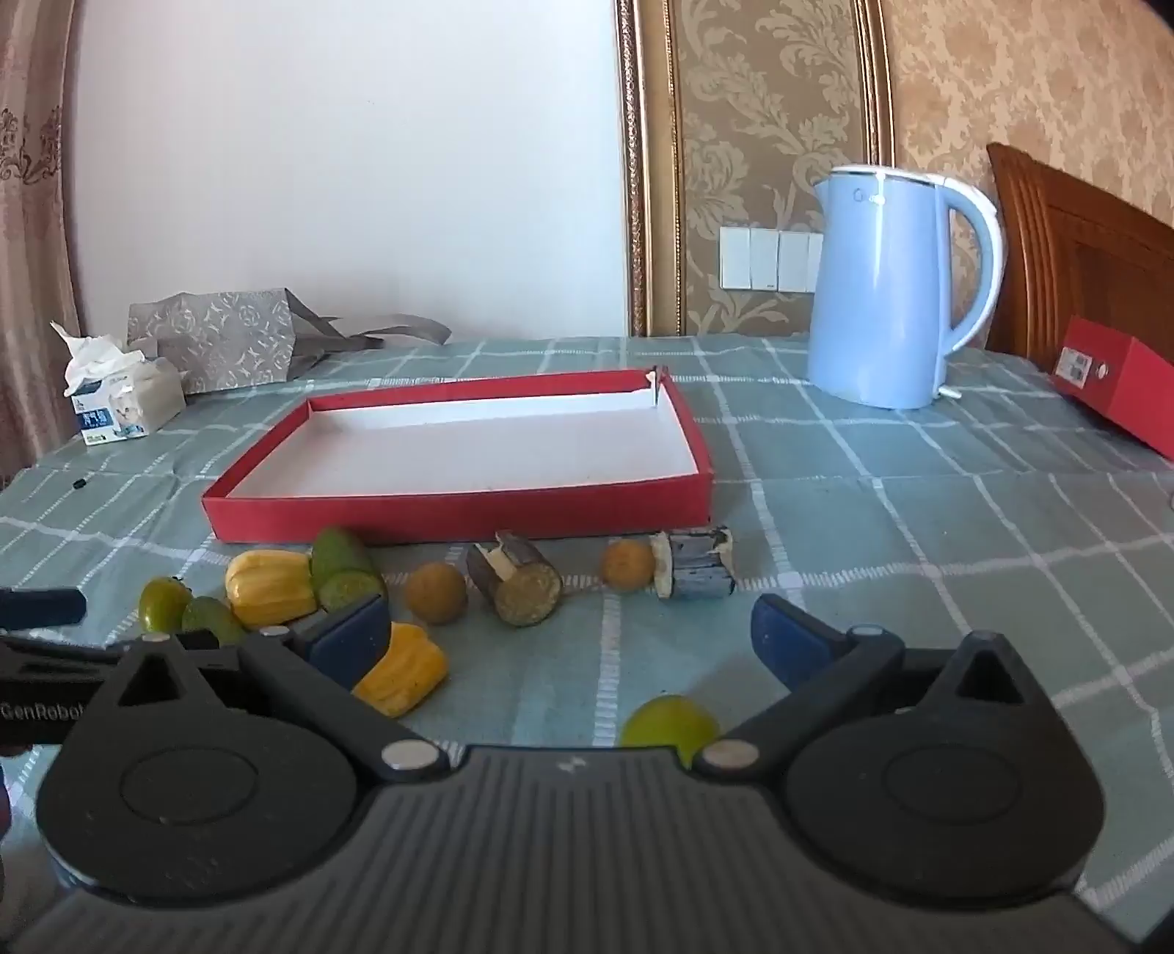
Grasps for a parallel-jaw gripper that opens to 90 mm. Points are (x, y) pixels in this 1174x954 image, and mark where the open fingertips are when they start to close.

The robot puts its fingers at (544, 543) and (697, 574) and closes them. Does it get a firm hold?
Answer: No

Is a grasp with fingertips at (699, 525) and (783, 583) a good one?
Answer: No

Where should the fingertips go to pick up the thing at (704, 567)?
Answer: [[588, 561], [752, 588]]

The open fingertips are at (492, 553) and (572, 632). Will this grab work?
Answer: Yes

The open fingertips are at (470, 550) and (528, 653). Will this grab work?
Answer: Yes

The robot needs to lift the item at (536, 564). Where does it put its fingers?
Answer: [[483, 633], [575, 588]]

